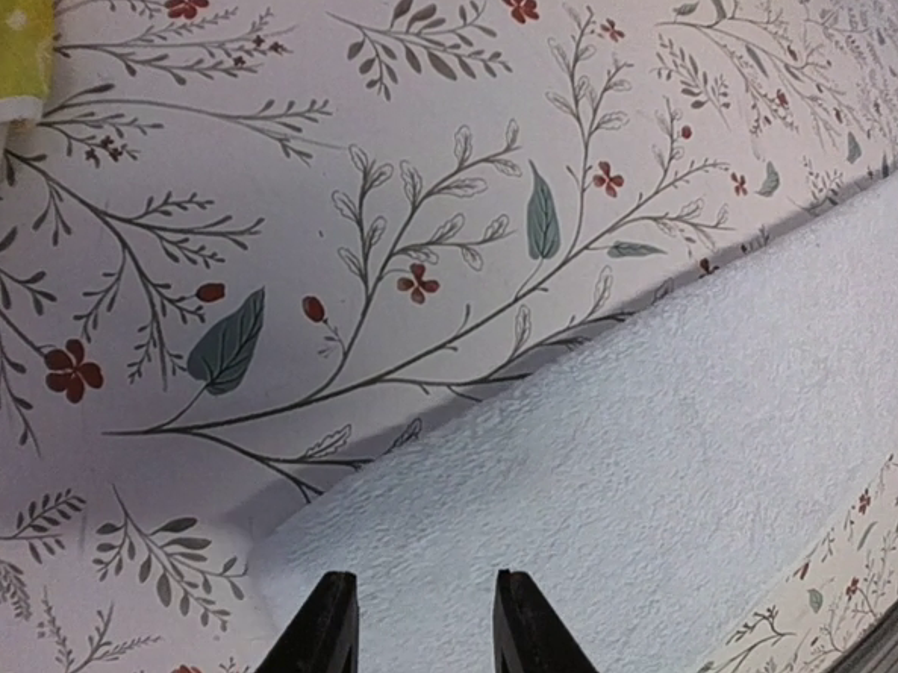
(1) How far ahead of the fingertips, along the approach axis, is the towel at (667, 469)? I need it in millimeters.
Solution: 78 millimetres
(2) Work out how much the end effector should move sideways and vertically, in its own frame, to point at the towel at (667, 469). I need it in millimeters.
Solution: Right: 93 millimetres, then down: 38 millimetres
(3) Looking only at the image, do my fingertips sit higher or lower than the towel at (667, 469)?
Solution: Lower
